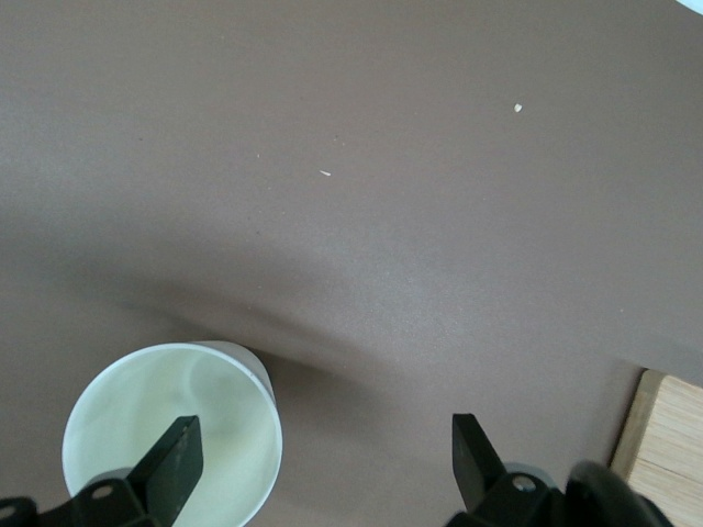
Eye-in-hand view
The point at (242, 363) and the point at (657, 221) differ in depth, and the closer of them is the point at (242, 363).
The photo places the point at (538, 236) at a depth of 10 inches.
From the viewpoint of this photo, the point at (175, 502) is 5 inches away.
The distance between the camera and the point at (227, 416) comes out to 9 inches.
